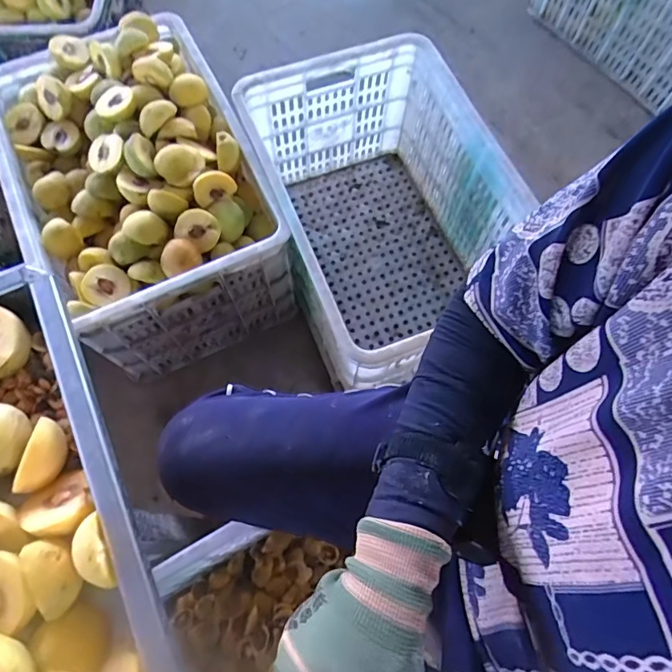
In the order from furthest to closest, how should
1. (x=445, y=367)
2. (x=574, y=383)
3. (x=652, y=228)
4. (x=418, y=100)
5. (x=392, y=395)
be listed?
(x=418, y=100), (x=392, y=395), (x=445, y=367), (x=574, y=383), (x=652, y=228)

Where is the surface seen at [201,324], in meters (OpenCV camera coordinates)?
(-0.222, -0.019, 0.794)

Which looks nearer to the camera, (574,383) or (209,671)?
(574,383)

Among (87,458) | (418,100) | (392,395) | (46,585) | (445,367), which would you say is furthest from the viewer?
(418,100)

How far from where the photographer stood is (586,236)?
0.25 meters

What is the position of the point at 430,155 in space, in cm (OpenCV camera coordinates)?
(17.8, -34.3, 91.1)

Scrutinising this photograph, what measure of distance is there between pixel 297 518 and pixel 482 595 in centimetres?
16.9

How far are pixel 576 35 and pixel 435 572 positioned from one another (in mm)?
1318

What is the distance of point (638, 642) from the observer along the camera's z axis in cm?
21.9

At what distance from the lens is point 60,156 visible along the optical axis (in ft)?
2.52

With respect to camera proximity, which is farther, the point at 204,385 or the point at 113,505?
the point at 204,385

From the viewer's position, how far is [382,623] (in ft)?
0.84

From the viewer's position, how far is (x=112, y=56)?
0.75 meters

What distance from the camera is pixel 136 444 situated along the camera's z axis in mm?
919

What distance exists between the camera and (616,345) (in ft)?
0.76

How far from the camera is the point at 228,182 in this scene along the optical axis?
27.70 inches

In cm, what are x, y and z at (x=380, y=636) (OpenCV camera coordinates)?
(2.3, 15.8, 25.3)

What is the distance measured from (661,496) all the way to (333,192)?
2.909ft

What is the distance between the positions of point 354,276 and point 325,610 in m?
0.73

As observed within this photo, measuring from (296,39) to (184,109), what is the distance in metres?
0.60

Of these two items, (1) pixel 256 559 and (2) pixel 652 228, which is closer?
(2) pixel 652 228

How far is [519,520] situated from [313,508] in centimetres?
20.8

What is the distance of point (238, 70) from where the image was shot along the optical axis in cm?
120.3
